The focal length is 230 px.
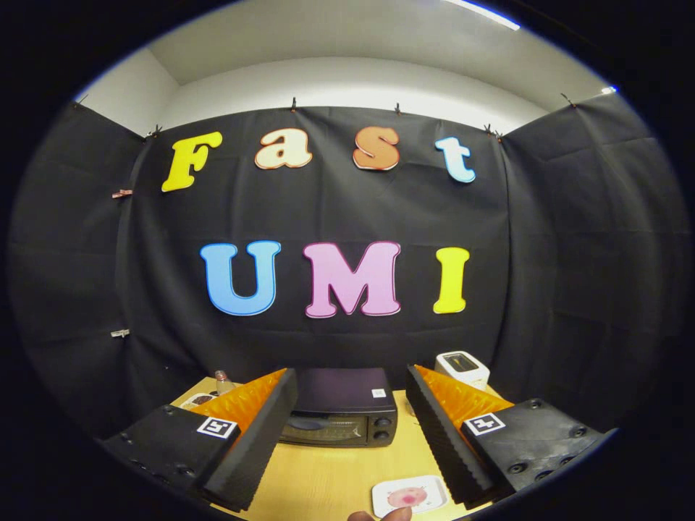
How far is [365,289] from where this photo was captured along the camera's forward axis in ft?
2.713

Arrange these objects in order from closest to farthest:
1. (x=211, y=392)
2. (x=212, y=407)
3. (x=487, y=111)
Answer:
(x=212, y=407)
(x=211, y=392)
(x=487, y=111)

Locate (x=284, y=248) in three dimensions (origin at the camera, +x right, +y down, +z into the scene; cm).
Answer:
(-22.3, -4.9, 81.0)

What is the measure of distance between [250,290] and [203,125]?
3.096ft

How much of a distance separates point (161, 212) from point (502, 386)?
1.895 metres

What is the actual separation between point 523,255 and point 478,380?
68.6cm

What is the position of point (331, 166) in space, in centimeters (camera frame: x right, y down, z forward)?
(-6.3, -40.3, 80.8)

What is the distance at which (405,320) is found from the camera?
84.0 cm

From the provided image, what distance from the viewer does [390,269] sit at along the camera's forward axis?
82.9 cm

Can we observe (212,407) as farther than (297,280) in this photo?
No

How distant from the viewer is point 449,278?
2.816ft

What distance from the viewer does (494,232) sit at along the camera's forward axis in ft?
2.897

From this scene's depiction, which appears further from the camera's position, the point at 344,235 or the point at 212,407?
the point at 344,235

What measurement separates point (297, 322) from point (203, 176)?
78.1cm

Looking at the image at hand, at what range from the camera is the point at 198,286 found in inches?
30.71

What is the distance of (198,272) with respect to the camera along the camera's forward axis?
780mm

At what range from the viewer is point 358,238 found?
0.824m

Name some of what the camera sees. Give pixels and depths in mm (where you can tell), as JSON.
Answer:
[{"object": "small white box", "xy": [464, 367], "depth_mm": 634}, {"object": "wooden table", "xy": [334, 474]}, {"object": "white plate", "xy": [409, 496]}, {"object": "toaster oven", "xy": [339, 416]}, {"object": "small bottle", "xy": [221, 379]}, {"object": "small dish", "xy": [200, 399]}]
